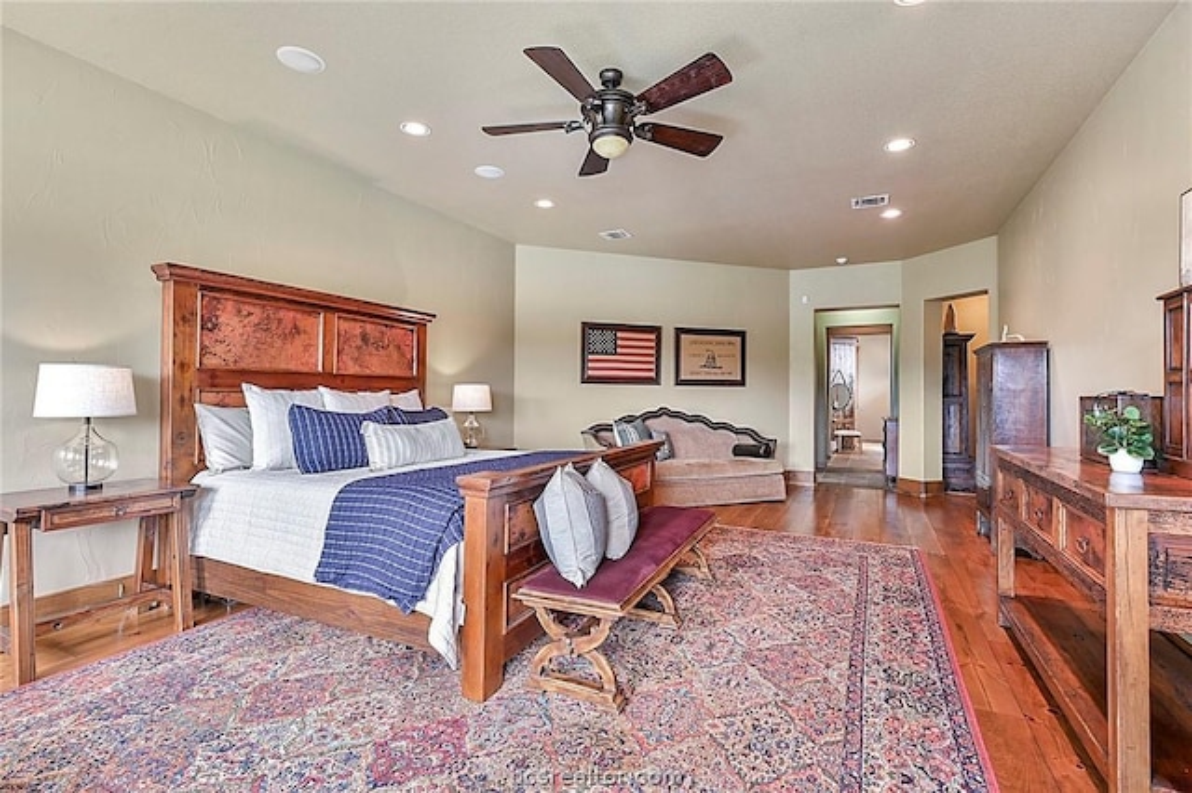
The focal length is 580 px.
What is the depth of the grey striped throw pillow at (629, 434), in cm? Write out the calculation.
Edges: (612, 432), (650, 432)
Real size ≈ 39.1 cm
Apparent size = 650 - 612 = 38 px
Depth = focal length × real size / apparent size = 580 × 39.1 / 38 = 596.8 cm
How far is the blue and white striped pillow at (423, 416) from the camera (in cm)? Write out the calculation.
Edges: (392, 415), (448, 415)
Real size ≈ 37.9 cm
Apparent size = 448 - 392 = 56 px
Depth = focal length × real size / apparent size = 580 × 37.9 / 56 = 392.5 cm
